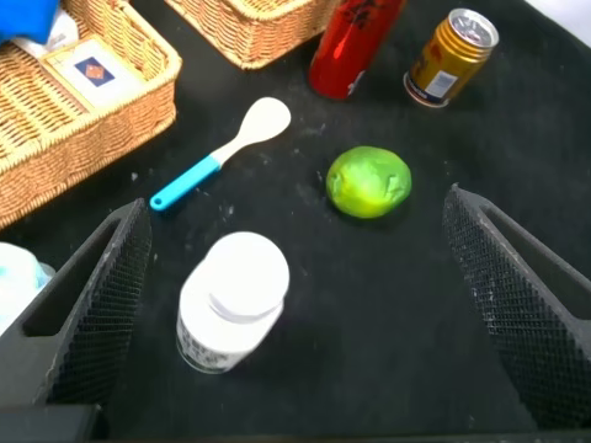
If the lime were shoved straight away from the white bottle at column 235, row 288, which way would it slide in the camera's view, right or left? right
Suppose the gripper picks items starting from the bottom of the frame and working up. Which of the lime or the white bottle at column 235, row 288 does it pick second? the lime
If a grayscale depth render shows close things white and distant things black, which would be blacker, the white bottle at column 235, row 288 or the lime? the lime
Towing the white bottle at column 235, row 288 and the lime away from the lens together, is the lime the trailing one? no
If a tool sweeps the white bottle at column 235, row 288 leftward in the camera image, does the white bottle at column 235, row 288 get closer to the lime? no
